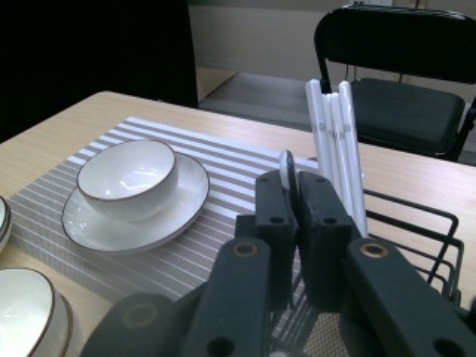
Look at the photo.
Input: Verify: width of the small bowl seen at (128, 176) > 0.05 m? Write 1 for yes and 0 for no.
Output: 1
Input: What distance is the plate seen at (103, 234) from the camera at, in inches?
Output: About 15.3 in from the camera.
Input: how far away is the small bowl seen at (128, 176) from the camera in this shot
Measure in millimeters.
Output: The camera is 420 mm from the small bowl seen at (128, 176).
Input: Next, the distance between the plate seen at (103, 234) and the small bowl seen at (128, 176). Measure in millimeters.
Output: Somewhere around 79 mm.
